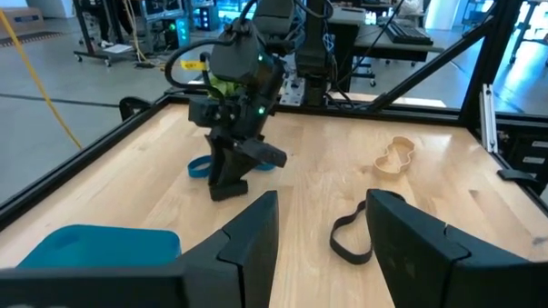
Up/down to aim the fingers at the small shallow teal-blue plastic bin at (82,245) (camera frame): down
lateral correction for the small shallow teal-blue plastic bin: left
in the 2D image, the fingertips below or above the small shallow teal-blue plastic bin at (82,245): above
